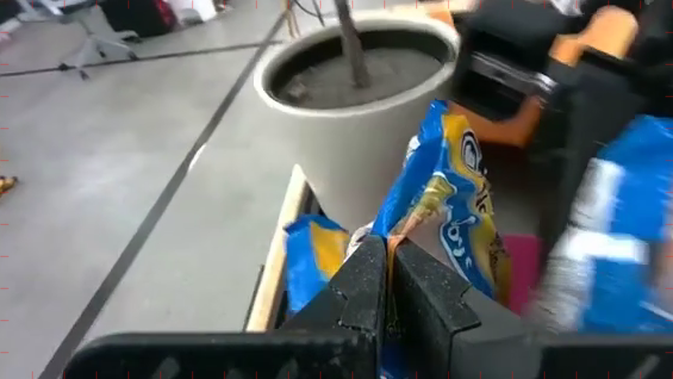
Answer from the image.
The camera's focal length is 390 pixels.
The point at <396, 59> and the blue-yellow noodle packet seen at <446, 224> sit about 18 cm from each other.
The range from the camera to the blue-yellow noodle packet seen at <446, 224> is 12 cm.
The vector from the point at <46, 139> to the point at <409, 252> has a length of 292 cm.
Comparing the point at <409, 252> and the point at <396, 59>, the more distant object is the point at <396, 59>.
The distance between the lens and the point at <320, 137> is 21 cm.
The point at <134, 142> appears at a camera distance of 217 cm.
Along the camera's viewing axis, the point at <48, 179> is 207 cm out.
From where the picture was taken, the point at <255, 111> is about 218 cm away.
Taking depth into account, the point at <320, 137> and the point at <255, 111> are 206 cm apart.
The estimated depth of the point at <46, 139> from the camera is 239 cm.
